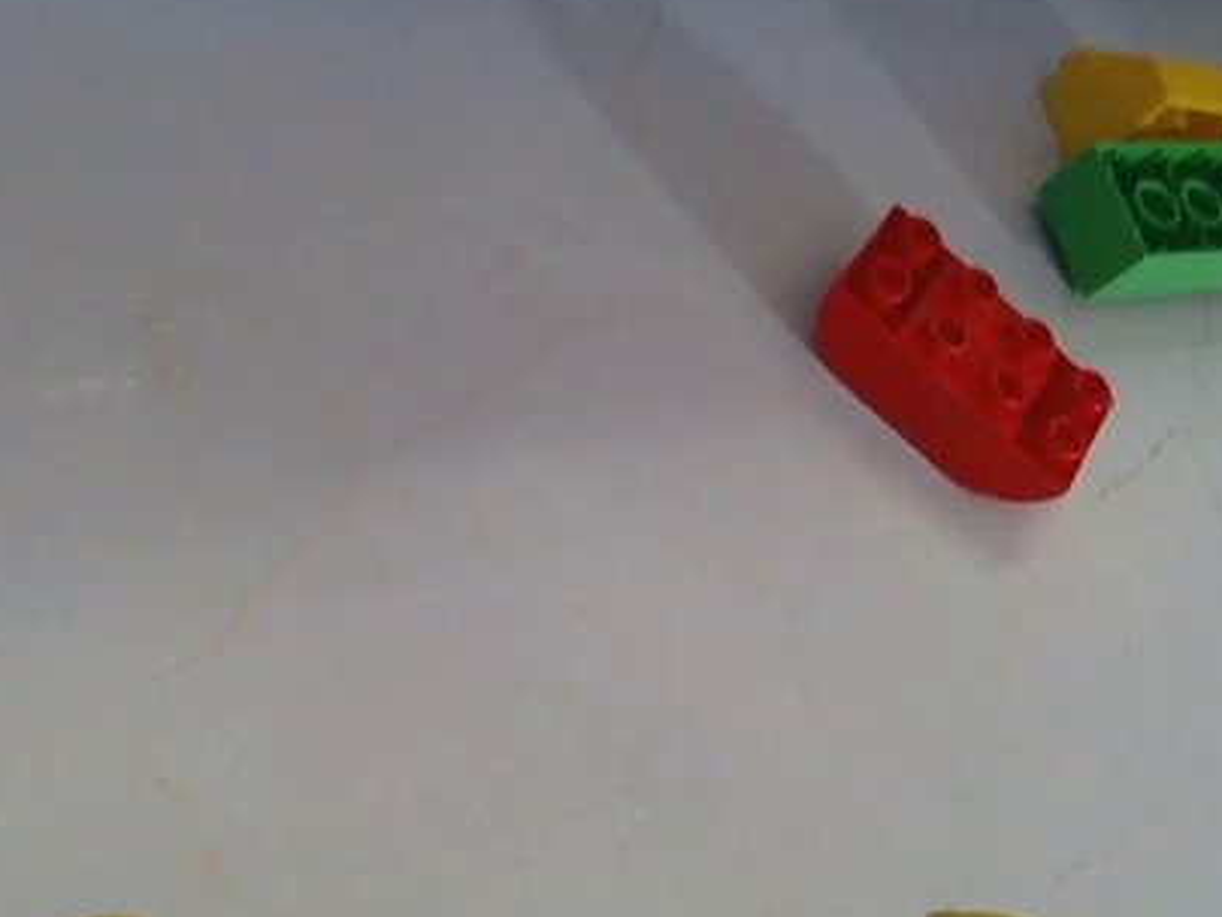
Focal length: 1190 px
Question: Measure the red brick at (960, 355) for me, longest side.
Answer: approx. 63 mm

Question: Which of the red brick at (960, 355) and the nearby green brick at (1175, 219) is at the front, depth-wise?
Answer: the red brick

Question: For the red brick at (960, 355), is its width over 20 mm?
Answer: yes

